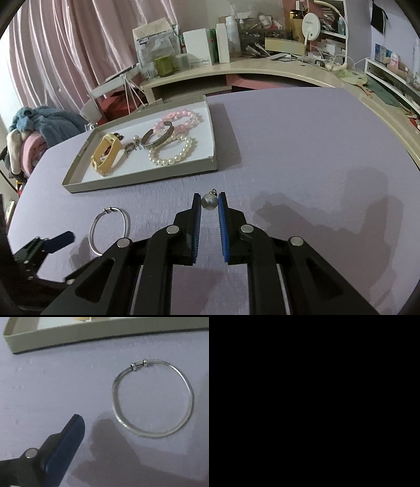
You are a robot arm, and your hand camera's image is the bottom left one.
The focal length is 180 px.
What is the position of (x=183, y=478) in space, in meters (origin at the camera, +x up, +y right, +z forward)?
(-0.060, 0.053, 0.113)

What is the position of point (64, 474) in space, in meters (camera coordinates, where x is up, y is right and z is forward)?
(-0.039, -0.023, 0.088)

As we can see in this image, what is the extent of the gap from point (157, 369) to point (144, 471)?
0.304 ft

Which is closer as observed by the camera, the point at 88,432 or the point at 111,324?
the point at 88,432

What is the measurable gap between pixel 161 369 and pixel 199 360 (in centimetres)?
4.6

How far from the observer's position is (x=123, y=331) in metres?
0.17

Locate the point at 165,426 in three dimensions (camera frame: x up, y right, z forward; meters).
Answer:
(-0.021, 0.047, 0.132)

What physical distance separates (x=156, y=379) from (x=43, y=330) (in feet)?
0.38

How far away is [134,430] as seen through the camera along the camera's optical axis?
13.2cm

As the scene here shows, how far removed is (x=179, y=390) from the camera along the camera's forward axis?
0.477 feet

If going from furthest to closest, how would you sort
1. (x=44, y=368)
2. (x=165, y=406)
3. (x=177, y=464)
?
(x=44, y=368), (x=165, y=406), (x=177, y=464)

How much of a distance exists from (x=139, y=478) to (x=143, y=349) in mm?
121

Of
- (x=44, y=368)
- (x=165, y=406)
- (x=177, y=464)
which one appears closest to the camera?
(x=177, y=464)

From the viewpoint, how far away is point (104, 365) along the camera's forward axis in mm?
163

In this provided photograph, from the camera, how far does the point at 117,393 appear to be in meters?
0.15

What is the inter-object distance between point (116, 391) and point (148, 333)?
8.1cm

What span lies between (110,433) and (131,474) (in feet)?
0.12

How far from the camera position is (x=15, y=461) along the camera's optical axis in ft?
0.25

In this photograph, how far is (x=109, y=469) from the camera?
0.12 meters

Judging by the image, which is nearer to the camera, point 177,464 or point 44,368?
point 177,464

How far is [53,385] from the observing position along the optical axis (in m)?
0.16

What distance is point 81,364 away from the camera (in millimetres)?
165

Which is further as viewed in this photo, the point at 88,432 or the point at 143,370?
the point at 143,370
